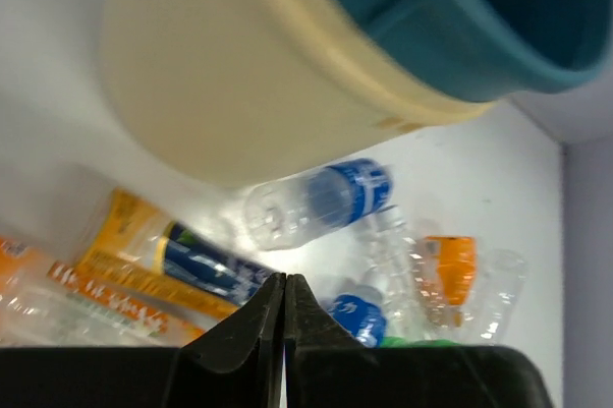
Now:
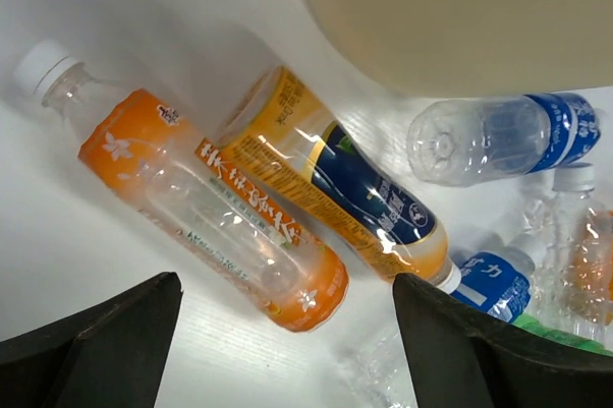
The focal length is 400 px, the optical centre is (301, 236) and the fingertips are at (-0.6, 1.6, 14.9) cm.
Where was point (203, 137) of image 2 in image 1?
[54, 260]
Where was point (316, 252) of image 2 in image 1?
[185, 334]
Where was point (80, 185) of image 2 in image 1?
out of view
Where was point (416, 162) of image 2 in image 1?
[259, 237]
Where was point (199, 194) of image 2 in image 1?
[58, 311]
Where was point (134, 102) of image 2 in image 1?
out of view
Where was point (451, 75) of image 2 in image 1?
[254, 167]
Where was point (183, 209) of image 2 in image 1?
[44, 328]
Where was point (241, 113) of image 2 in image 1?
[87, 232]
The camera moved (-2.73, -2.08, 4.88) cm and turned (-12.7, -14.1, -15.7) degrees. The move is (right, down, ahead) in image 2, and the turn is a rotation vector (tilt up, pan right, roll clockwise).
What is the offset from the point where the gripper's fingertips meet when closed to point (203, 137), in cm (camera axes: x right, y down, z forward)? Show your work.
Same point in image 1: (54, 260)
Lens distortion: small, but there's too little parallax to triangulate reliably
Depth by eye ≈ 22.9 cm
Right of the camera = (x - centre x) · depth / focal length = (203 - 301) · 22.9 / 400 = -5.6 cm
Down from the camera = (y - centre y) · depth / focal length = (137 - 236) · 22.9 / 400 = -5.7 cm
From the fingertips = (right, down, depth) - fingertips = (-5.6, -5.7, 22.9) - (-0.6, 1.6, 14.9) = (-5.0, -7.3, 8.0) cm
Would the fingertips close on that exact spot? no
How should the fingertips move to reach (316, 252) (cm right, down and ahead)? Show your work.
Same point in image 1: (185, 334)
Lens distortion: small
Corrected for the turn = (185, 334) rotated by (12.7, 14.1, 15.7) degrees = (278, 222)
Parallax in x = 278 - 316 = -38 px
Pixels from centre = 278 - 301 = -23 px
Depth = (focal length · move right - pixels from centre · move ahead) / parallax = (400 · (-2.73) - (-23) · 4.88) / (-38) = (-1092 - (-112.24)) / (-38) = -979.76 / (-38) = 25.8 cm
Right of the camera = (x - centre x) · depth / focal length = (316 - 301) · 25.8 / 400 = 1.0 cm
Down from the camera = (y - centre y) · depth / focal length = (252 - 236) · 25.8 / 400 = 1.0 cm
From the fingertips = (right, down, depth) - fingertips = (1.0, 1.0, 25.8) - (-0.6, 1.6, 14.9) = (1.6, -0.6, 10.9) cm
Would the fingertips close on that exact spot? no
